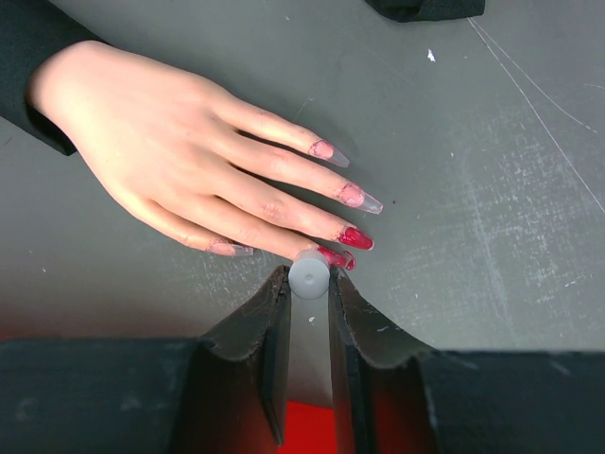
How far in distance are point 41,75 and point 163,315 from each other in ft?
0.489

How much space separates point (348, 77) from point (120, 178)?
131mm

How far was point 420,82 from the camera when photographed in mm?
192

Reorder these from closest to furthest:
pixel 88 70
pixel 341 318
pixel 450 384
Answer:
1. pixel 450 384
2. pixel 341 318
3. pixel 88 70

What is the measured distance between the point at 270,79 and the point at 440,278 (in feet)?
0.477

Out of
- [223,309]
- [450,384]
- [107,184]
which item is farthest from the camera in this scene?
[223,309]

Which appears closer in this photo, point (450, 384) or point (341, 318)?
point (450, 384)

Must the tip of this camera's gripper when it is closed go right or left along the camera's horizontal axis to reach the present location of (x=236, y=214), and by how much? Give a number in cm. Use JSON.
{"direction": "left", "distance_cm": 3.7}

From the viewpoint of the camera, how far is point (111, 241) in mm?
235

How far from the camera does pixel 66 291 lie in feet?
0.812

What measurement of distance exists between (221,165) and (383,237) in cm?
9.6

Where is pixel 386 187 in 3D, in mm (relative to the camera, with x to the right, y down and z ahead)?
(43, -22, 204)

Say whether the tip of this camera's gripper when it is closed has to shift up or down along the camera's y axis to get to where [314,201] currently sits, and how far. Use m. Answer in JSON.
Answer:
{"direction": "up", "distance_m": 0.034}

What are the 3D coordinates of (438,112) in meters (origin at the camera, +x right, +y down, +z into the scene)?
(0.069, -0.061, 0.193)

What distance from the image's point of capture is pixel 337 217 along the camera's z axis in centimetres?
20.0

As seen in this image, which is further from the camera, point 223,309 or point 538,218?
point 223,309

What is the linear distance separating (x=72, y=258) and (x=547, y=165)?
0.951ft

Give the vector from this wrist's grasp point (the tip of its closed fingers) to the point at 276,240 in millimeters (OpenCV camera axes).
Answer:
(-17, -12, 47)

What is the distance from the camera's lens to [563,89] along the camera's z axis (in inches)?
7.18

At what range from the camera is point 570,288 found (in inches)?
7.81

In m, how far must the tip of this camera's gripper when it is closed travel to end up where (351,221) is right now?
0.069

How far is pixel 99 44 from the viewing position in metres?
0.183

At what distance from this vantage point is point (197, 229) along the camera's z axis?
0.205 m

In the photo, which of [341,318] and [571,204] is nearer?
[341,318]

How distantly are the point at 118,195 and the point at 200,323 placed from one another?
3.68 inches

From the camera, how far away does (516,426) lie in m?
0.029

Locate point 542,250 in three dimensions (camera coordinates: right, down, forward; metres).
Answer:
(0.126, 0.012, 0.197)
